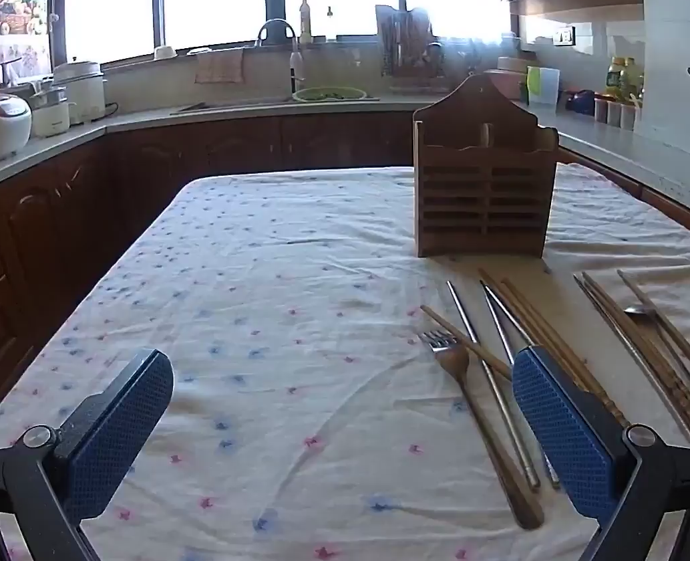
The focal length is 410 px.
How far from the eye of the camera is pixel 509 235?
407 mm

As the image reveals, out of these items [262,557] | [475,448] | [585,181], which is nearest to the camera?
[262,557]

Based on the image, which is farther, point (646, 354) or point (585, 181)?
point (585, 181)

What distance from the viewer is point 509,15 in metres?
1.784

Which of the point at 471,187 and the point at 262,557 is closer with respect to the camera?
the point at 262,557

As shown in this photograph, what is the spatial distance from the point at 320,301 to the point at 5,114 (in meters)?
1.178

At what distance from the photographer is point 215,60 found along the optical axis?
1.710 m

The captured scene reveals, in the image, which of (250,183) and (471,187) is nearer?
(471,187)

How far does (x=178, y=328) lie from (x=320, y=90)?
60.62 inches

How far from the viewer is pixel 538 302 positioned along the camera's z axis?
1.108ft

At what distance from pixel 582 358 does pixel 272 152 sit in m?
1.349

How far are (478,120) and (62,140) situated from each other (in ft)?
4.443

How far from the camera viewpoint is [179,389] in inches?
10.08

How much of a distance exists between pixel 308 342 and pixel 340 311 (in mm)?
47

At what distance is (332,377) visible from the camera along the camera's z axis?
0.271 meters

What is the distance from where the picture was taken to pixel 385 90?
1785 mm

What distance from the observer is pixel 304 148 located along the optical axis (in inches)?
56.42

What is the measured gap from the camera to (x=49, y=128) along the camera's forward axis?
4.048 feet

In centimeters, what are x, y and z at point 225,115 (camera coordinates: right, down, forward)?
(-43.0, -58.2, 134.8)

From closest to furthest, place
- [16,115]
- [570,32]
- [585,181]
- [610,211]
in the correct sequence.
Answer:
[610,211] → [585,181] → [16,115] → [570,32]

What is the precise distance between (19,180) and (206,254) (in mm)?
903

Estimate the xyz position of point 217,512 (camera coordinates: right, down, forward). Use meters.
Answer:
(-0.063, 0.119, 0.178)

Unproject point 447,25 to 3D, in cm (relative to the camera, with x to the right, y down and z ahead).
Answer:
(55.5, -133.5, 183.6)
